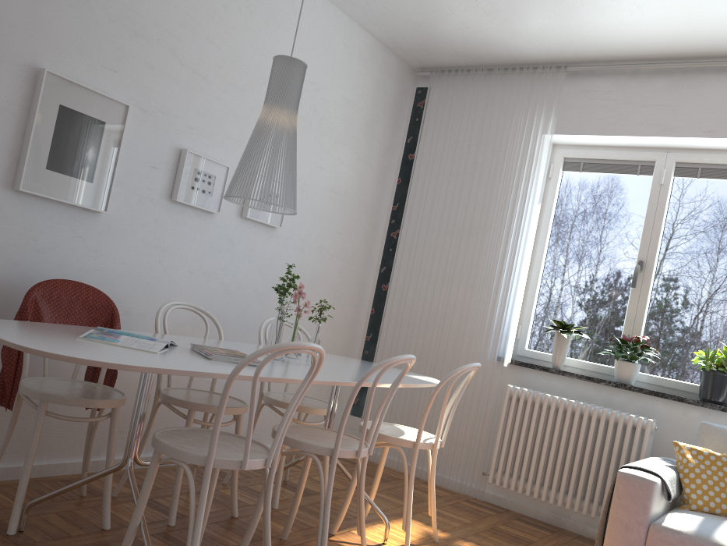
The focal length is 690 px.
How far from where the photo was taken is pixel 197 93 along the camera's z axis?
3.64 metres

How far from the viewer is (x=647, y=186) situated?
4461 millimetres

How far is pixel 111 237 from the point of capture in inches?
131

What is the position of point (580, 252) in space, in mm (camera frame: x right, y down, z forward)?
(1453, -138, 4634)

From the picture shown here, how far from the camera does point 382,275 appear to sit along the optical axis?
17.0 ft

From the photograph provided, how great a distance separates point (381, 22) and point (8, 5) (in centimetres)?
237

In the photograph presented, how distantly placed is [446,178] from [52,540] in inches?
134

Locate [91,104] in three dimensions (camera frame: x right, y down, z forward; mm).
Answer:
(-1213, -748, 3115)

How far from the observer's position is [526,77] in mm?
4690

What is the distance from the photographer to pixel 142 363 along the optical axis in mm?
1989

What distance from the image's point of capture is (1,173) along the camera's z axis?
2876mm

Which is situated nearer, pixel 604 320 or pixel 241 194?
pixel 241 194

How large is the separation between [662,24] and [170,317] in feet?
10.2

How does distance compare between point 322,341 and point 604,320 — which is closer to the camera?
point 604,320

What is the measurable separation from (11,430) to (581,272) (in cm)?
347

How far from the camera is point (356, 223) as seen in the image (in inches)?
194

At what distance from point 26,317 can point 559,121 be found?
3424 millimetres

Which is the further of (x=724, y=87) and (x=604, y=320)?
(x=604, y=320)

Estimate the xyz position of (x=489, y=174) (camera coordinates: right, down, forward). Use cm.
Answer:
(86, -67, 472)

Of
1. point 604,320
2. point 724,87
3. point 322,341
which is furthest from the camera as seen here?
point 322,341

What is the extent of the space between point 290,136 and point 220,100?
4.10ft

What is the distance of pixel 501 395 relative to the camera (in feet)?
14.5

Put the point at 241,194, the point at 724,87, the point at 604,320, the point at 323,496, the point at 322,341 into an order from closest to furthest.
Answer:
the point at 323,496
the point at 241,194
the point at 724,87
the point at 604,320
the point at 322,341
